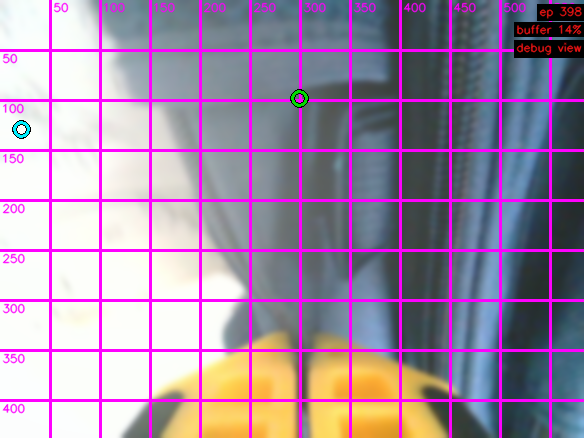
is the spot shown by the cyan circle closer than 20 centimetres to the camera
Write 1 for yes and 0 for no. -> 1
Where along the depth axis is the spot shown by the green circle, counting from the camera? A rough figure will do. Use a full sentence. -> Looking through the camera, the spot shown by the green circle is about 7 centimetres away.
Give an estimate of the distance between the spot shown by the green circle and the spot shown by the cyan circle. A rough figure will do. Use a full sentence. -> Between the spot shown by the green circle and the spot shown by the cyan circle, the distance is 6 centimetres.
